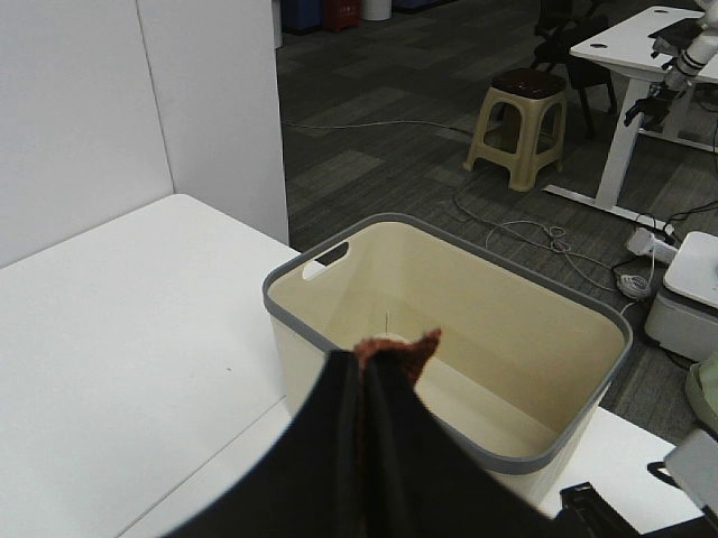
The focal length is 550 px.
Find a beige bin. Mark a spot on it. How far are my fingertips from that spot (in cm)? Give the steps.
Where the fingertips would meet: at (356, 389), depth ≈ 12.1 cm
Beige bin: at (514, 381), depth ≈ 72.7 cm
Ahead = object depth - fingertip depth = 72.7 - 12.1 = 60.6 cm
Right of the fingertips ≈ 20.6 cm
Down from the fingertips ≈ 14.8 cm
Total distance = √(ahead² + right² + down²) = √(60.6² + 20.6² + 14.8²) = 65.7 cm
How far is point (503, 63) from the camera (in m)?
4.526
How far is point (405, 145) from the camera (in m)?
3.272
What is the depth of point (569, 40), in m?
3.038
